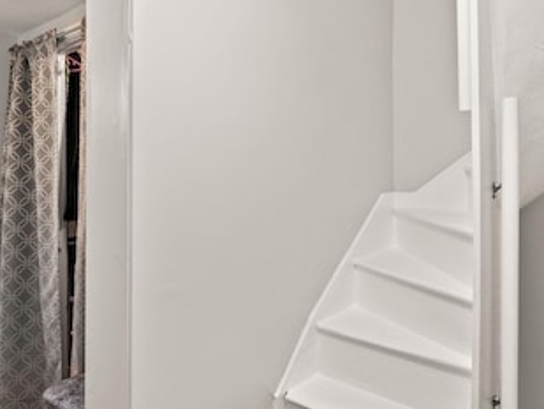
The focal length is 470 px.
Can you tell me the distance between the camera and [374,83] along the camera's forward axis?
7.04 feet

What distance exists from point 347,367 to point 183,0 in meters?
1.38

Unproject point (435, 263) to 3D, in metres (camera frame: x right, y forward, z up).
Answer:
(0.69, 1.96, -0.24)

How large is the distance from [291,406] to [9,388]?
188 centimetres

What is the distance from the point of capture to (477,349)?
1264 millimetres

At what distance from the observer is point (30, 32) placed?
2.80 m

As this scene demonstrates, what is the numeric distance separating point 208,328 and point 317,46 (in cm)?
110

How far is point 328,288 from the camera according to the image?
6.29 feet

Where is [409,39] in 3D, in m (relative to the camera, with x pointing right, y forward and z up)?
(0.69, 2.26, 0.82)

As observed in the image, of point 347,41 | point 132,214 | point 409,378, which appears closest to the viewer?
point 132,214

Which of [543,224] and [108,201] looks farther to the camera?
[543,224]

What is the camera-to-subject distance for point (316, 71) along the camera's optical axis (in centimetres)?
178

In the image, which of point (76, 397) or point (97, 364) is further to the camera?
point (76, 397)

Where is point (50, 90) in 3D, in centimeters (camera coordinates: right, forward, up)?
(-121, 259, 63)

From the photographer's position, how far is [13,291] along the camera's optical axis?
276 centimetres

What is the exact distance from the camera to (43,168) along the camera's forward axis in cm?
264

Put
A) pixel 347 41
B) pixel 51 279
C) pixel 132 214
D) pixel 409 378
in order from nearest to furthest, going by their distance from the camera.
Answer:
pixel 132 214
pixel 409 378
pixel 347 41
pixel 51 279

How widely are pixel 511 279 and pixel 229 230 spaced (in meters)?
0.84

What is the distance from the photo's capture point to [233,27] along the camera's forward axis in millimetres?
1450

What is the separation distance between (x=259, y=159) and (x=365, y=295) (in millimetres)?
796

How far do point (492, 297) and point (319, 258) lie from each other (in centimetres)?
67

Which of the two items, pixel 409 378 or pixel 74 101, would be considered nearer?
pixel 409 378

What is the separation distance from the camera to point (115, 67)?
4.17 feet
